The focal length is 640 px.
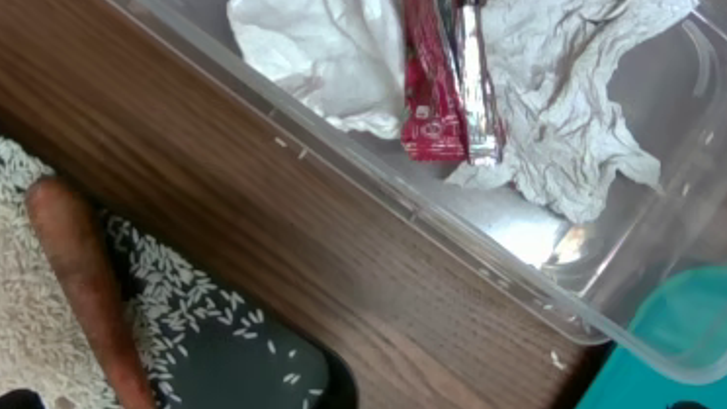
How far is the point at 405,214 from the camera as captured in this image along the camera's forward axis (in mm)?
315

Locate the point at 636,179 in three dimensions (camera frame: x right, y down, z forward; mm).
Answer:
(134, -13, 313)

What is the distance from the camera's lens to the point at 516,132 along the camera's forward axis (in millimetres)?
295

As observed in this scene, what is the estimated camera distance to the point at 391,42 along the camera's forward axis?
0.276 meters

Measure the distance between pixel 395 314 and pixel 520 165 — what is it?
94 millimetres

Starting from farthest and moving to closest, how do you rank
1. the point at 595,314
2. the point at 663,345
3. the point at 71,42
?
the point at 71,42 > the point at 663,345 > the point at 595,314

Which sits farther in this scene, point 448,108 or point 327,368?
point 327,368

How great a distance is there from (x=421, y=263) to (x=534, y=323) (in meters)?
0.067

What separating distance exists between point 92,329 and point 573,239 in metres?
0.232

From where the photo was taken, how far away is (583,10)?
0.999ft

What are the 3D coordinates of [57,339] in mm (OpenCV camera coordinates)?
(-142, 63, 292)

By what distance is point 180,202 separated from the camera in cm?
30.3

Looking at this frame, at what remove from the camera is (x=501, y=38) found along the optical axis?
0.300m

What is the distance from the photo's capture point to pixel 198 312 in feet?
0.992

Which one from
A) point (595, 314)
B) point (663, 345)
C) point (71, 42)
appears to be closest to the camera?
point (595, 314)

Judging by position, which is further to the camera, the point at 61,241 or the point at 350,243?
the point at 350,243

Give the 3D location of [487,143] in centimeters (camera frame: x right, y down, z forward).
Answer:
(5.1, -2.5, 26.1)

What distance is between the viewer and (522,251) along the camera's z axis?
317mm

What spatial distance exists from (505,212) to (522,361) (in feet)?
0.252

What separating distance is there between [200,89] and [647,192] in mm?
229

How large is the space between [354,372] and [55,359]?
0.141 m

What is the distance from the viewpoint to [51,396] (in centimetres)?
29.4
